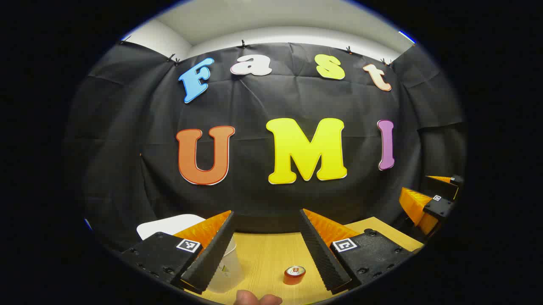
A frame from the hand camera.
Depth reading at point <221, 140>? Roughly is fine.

roughly 560 mm

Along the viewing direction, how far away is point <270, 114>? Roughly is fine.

roughly 558 mm

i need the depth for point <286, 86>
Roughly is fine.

roughly 573 mm

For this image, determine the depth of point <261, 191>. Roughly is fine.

roughly 542 mm

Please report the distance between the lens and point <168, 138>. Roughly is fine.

roughly 548 mm

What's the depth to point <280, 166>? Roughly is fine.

roughly 536 mm

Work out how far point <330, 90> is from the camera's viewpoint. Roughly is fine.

roughly 572 mm

